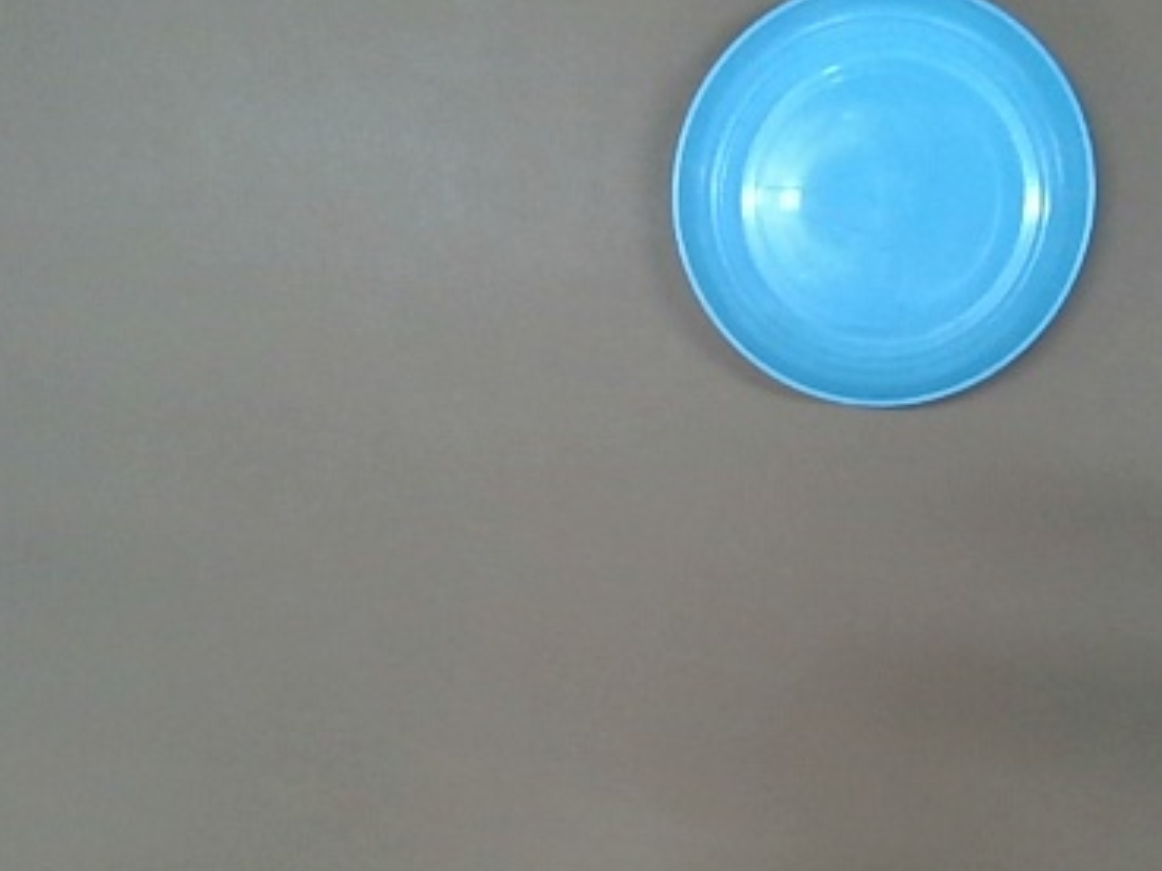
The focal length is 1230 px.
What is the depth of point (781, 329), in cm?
60.6
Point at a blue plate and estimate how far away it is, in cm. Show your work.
Location: (885, 149)
Edge pixels: (674, 192), (1094, 192)
Size in the image = 1094 − 674 = 420 px
Physical size ≈ 19.9 cm
Distance = focal length × physical size ÷ size in the image = 1230 × 19.9 ÷ 420 = 58.3 cm
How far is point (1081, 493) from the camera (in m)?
0.62
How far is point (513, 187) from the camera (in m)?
0.61
